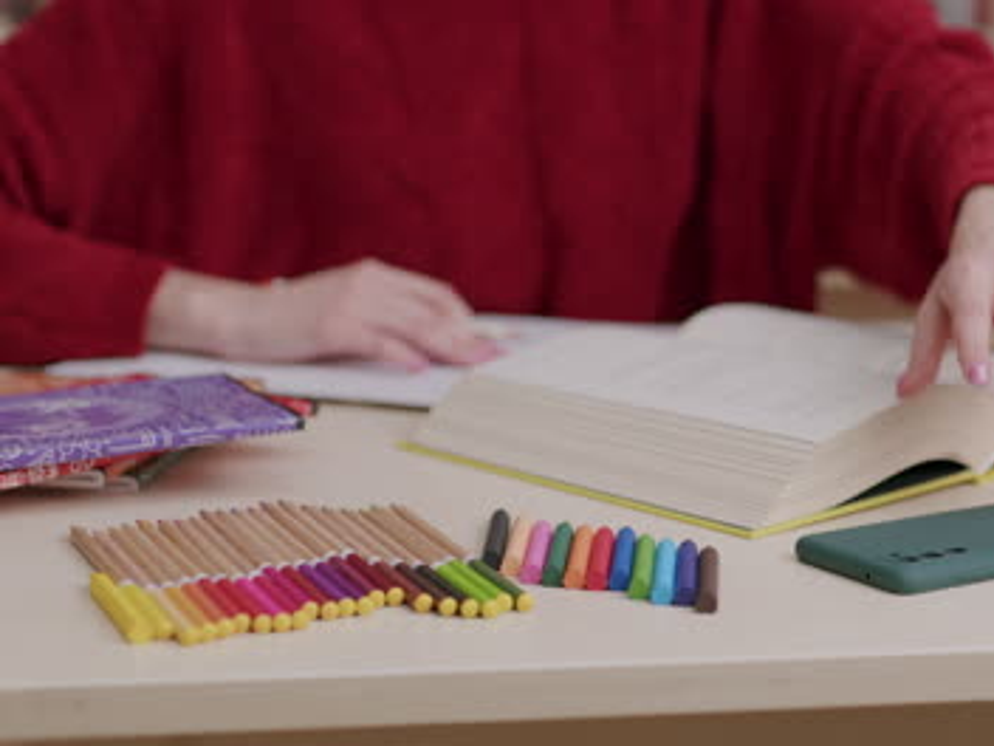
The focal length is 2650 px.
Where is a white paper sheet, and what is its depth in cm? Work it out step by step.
Pixel: (331, 371)
Endpoints: (55, 371), (597, 326)
Size in pixels = √((597 - 55)² + (371 - 326)²) = 544 px
True size ≈ 27.6 cm
Depth = focal length × true size / size in pixels = 2650 × 27.6 / 544 = 134.4 cm
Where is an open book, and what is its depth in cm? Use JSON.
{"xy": [769, 419], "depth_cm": 113.4}
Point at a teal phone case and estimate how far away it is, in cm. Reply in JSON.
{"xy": [984, 543], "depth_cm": 104.0}
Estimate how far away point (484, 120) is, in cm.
165.9
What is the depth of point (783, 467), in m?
1.098
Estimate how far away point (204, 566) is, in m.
1.012
